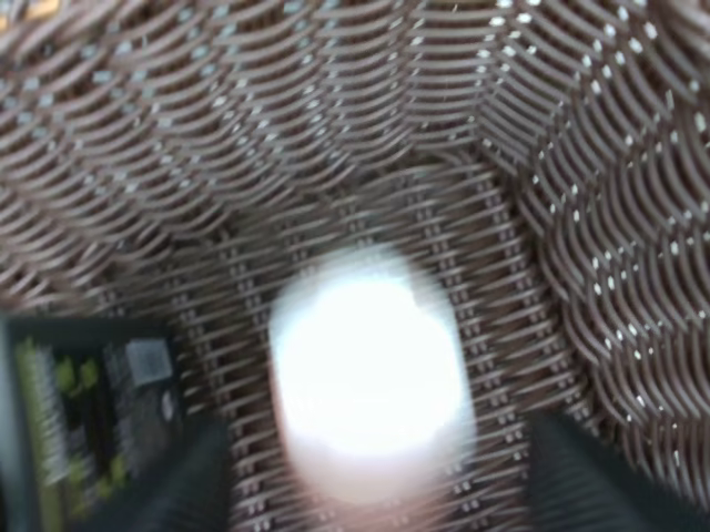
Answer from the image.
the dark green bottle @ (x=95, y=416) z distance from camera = 14 cm
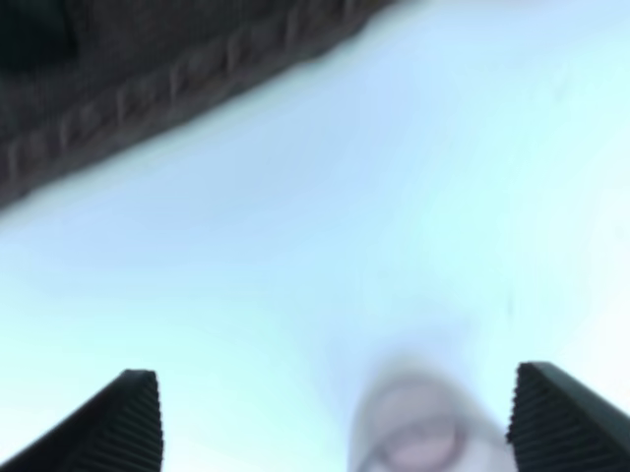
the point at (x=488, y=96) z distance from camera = 28 cm
